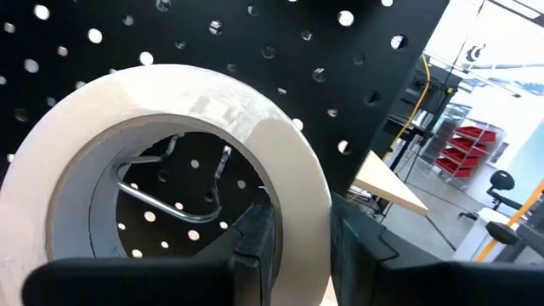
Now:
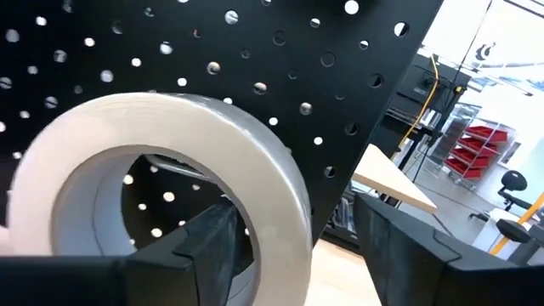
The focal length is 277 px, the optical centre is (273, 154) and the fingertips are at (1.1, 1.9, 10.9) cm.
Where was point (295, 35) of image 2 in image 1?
[285, 47]
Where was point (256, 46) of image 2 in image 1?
[244, 58]
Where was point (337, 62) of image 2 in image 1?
[331, 76]
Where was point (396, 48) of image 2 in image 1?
[394, 62]
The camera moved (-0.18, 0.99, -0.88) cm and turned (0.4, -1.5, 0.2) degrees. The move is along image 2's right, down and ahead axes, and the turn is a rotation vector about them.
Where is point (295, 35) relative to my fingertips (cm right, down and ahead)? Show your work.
In image 1: (285, 47)
Lens distortion: small
Without the rotation = (285, 47) rotated by (-0.4, 1.5, -0.2) degrees = (292, 49)
Shift in y = 49 - 35 = 14 px
Pixels from centre = 49 - 154 = -105 px
Depth = (focal length * move down - pixels from centre * move ahead) / shift = (277 * 0.99 - (-105) * (-0.88)) / 14 = (274.23 - 92.4) / 14 = 181.83 / 14 = 13.0 cm
Right of the camera = (x - centre x) * depth / focal length = (295 - 273) * 13.0 / 277 = 1.0 cm
Down from the camera = (y - centre y) * depth / focal length = (35 - 154) * 13.0 / 277 = -5.6 cm
From the fingertips = (right, down, depth) - fingertips = (1.0, -5.6, 13.0) - (1.1, 1.9, 10.9) = (-0.1, -7.5, 2.1) cm
Between the fingers? no
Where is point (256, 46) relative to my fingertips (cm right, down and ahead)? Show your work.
In image 1: (244, 58)
Lens distortion: small
Without the rotation = (244, 58) rotated by (-0.4, 1.5, -0.2) degrees = (251, 60)
Shift in y = 60 - 46 = 14 px
Pixels from centre = 60 - 154 = -94 px
Depth = (focal length * move down - pixels from centre * move ahead) / shift = (277 * 0.99 - (-94) * (-0.88)) / 14 = (274.23 - 82.72) / 14 = 191.51 / 14 = 13.7 cm
Right of the camera = (x - centre x) * depth / focal length = (256 - 273) * 13.7 / 277 = -0.8 cm
Down from the camera = (y - centre y) * depth / focal length = (46 - 154) * 13.7 / 277 = -5.3 cm
From the fingertips = (right, down, depth) - fingertips = (-0.8, -5.3, 13.7) - (1.1, 1.9, 10.9) = (-1.9, -7.2, 2.8) cm
Between the fingers? no
